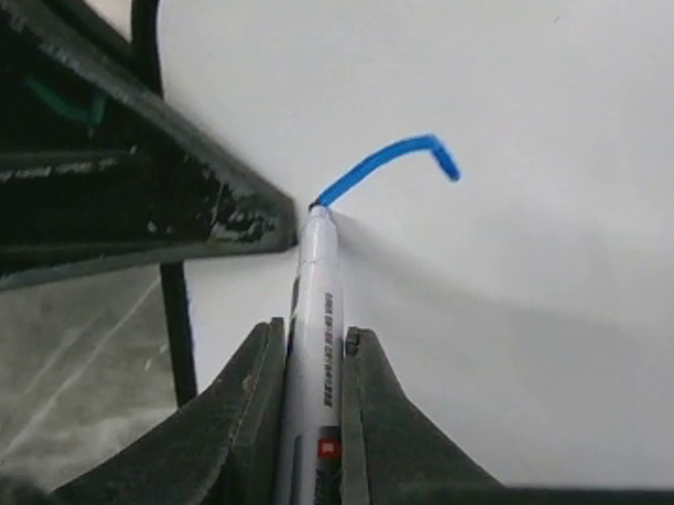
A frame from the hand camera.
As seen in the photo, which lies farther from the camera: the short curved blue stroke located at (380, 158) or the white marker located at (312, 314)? the short curved blue stroke
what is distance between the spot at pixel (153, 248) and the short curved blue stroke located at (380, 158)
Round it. about 5 centimeters
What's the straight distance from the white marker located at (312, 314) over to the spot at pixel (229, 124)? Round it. about 6 centimeters
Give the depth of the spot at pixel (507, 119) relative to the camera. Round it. about 18 centimeters
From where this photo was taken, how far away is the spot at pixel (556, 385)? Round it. about 21 centimeters
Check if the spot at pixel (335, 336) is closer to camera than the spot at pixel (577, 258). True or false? true
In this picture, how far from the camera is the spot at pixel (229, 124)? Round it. about 18 centimeters
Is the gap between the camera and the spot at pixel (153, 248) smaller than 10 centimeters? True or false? false
